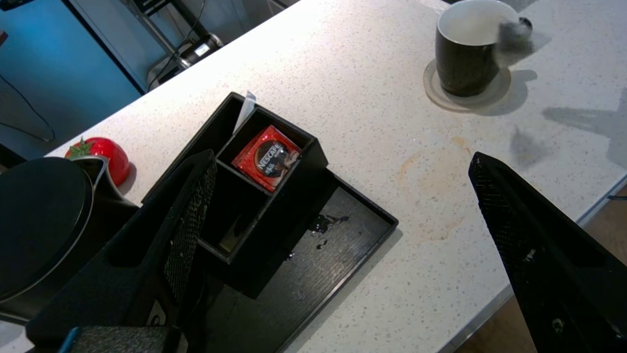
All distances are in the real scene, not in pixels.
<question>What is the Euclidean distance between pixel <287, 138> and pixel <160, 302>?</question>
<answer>34.4 centimeters</answer>
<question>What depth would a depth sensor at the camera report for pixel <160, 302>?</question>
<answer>8.0 centimeters</answer>
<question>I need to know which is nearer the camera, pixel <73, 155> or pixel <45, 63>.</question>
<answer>pixel <73, 155></answer>
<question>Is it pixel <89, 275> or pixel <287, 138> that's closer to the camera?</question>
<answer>pixel <89, 275></answer>
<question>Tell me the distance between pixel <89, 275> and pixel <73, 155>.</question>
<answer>49.0 centimeters</answer>
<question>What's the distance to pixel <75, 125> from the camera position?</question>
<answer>160.2 centimeters</answer>
